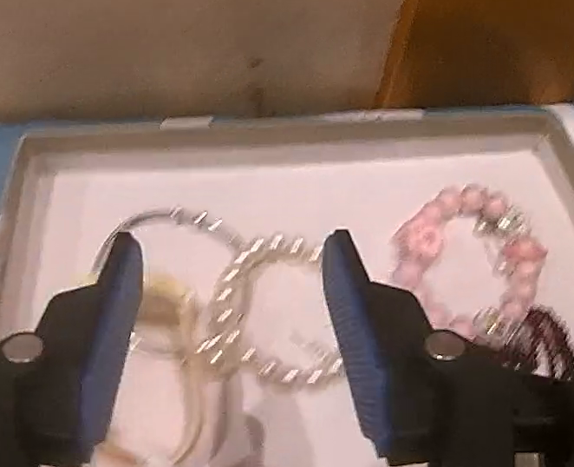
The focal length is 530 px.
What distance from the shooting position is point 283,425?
0.204 metres

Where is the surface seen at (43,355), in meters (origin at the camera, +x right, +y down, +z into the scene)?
(-0.039, 0.022, 0.079)

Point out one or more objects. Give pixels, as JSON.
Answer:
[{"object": "pink bead bracelet", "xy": [466, 259]}, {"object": "pearl bracelet", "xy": [280, 315]}]

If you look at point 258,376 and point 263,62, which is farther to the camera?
point 263,62

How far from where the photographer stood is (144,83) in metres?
0.312

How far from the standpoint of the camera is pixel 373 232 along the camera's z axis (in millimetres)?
261

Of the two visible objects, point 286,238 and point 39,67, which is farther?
point 39,67

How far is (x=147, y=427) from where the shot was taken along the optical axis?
196 mm

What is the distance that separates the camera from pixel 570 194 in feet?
0.916

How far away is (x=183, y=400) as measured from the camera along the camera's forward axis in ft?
0.673

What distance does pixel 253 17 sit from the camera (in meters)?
0.283

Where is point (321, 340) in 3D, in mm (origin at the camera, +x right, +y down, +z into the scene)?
(15, 46, 226)

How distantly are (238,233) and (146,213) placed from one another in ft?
0.145

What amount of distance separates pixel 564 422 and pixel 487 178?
0.234 meters

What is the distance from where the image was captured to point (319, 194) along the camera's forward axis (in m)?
0.269

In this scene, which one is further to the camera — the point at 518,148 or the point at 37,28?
the point at 518,148

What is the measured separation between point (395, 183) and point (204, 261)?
0.109 meters

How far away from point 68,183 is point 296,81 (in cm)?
15.7
